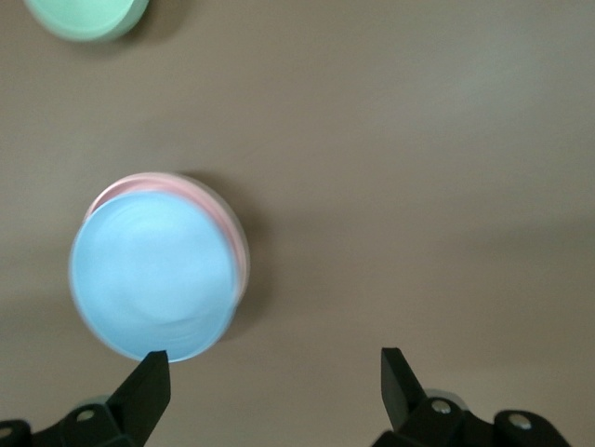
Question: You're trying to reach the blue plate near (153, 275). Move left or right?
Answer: left

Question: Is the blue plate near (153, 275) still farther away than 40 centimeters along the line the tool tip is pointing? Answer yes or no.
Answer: no

